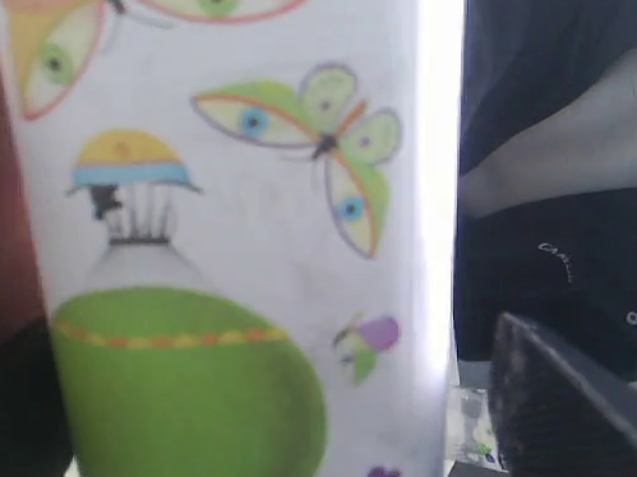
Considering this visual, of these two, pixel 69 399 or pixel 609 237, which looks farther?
pixel 609 237

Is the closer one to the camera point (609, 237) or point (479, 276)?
point (609, 237)

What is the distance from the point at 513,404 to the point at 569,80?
47.9cm

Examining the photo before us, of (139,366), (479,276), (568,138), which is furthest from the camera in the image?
(479,276)

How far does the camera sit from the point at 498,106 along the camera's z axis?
549mm

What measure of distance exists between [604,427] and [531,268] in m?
0.568

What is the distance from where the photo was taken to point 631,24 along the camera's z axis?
1.625ft

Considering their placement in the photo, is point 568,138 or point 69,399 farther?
point 568,138

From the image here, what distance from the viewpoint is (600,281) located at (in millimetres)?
595

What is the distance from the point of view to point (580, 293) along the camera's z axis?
0.610 metres

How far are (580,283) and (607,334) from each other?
0.054 meters

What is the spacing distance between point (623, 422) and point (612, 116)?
0.526 metres

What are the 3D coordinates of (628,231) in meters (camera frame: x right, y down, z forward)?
(0.275, -0.007, 0.576)

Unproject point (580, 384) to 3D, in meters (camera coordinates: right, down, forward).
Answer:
(0.037, 0.021, 0.094)

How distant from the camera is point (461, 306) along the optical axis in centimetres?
69.1

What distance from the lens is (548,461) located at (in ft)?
0.337

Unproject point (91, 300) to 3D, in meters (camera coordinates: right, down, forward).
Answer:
(-0.029, 0.008, 0.081)

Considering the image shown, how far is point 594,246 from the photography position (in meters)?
0.591

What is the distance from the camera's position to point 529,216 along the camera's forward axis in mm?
623

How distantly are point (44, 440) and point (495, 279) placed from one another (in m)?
0.598

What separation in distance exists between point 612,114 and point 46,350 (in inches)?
21.67

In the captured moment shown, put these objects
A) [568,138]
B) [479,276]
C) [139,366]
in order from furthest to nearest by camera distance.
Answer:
[479,276]
[568,138]
[139,366]

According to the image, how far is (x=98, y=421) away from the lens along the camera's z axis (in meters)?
0.089
